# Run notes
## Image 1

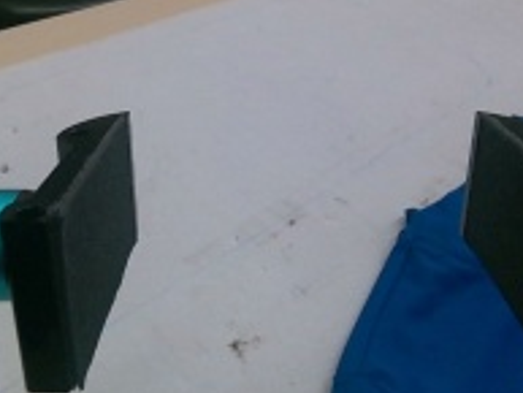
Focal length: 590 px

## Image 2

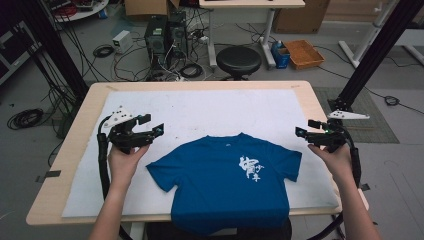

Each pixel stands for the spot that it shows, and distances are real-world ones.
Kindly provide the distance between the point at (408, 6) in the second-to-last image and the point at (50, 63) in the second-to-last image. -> Approx. 30.5 centimetres.
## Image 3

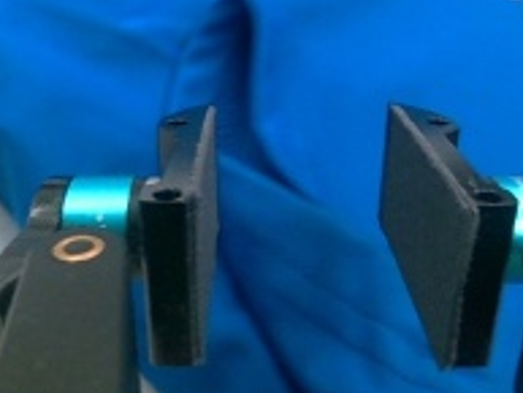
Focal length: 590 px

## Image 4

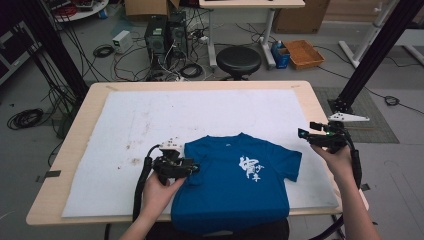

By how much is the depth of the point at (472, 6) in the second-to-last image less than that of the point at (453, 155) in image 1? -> 14.5 centimetres.
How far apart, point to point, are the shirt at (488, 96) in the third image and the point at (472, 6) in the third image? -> Approx. 3.9 centimetres.
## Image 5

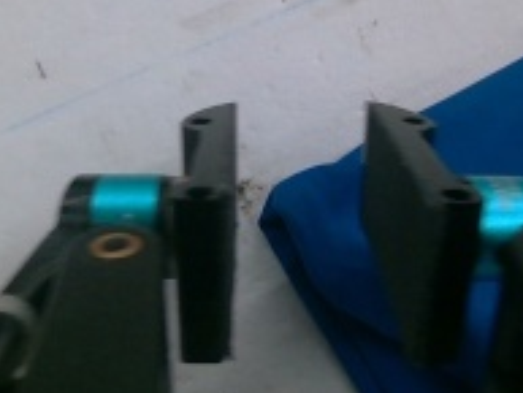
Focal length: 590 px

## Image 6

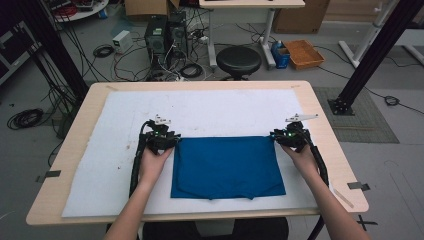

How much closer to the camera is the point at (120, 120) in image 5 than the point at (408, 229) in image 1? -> 15.0 centimetres.
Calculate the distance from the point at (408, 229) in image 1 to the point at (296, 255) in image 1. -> Approx. 5.5 centimetres.
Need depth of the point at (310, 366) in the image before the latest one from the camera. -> Approx. 11.8 centimetres.
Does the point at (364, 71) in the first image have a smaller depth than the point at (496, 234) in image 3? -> No.
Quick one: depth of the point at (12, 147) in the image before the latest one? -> Approx. 13.2 centimetres.
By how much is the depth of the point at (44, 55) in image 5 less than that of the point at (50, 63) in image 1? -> 23.7 centimetres.
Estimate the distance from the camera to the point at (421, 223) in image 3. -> Approx. 9.8 centimetres.
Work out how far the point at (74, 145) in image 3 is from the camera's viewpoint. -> Approx. 11.3 centimetres.
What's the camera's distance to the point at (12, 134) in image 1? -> Approx. 32.4 centimetres.
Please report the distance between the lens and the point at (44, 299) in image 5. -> Approx. 7.5 centimetres.
